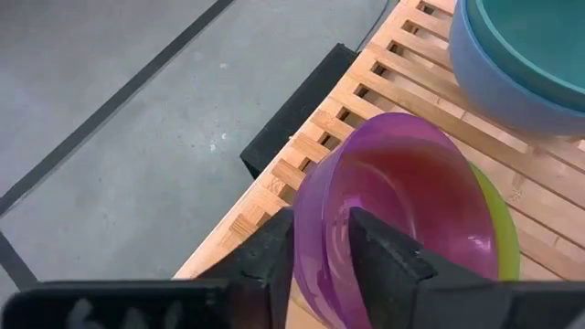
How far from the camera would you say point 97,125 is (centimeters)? Depth: 137.7 cm.
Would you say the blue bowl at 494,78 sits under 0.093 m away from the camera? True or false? false
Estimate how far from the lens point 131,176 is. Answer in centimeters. 128.5 cm.
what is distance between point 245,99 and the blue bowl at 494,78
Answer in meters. Best guess: 1.261 m.
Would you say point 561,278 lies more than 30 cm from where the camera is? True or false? false
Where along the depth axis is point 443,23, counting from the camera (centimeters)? 26.4 cm or so.
